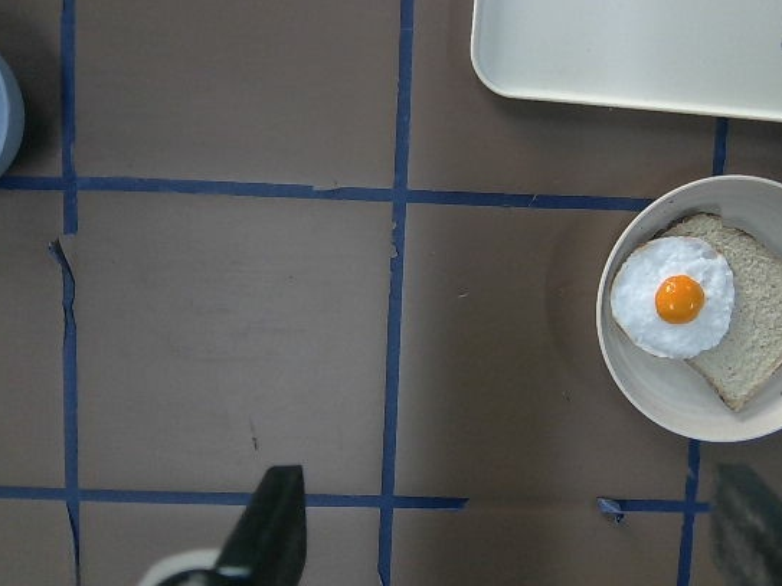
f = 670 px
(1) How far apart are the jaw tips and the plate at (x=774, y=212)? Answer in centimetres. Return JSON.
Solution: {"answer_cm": 41.5}
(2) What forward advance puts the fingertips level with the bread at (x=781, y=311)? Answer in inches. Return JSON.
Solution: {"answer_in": 13.3}
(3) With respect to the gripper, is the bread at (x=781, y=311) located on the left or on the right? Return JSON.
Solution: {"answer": "right"}
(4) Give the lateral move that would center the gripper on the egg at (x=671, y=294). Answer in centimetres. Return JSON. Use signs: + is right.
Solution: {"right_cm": 14.7}
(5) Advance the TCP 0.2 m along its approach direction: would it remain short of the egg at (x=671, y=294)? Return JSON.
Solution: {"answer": true}
